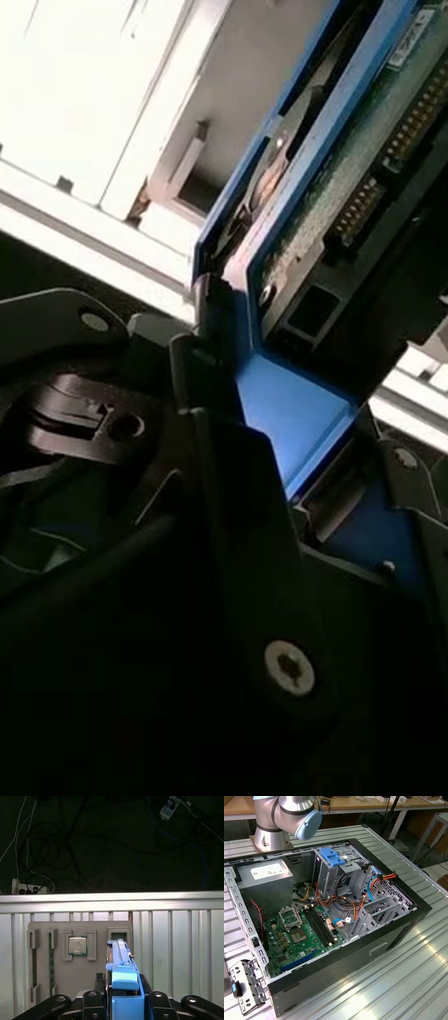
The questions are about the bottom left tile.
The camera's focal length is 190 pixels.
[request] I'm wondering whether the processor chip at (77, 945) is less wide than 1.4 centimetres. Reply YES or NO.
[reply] NO
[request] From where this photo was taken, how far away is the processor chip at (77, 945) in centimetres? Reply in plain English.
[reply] 35.4 centimetres from the camera.
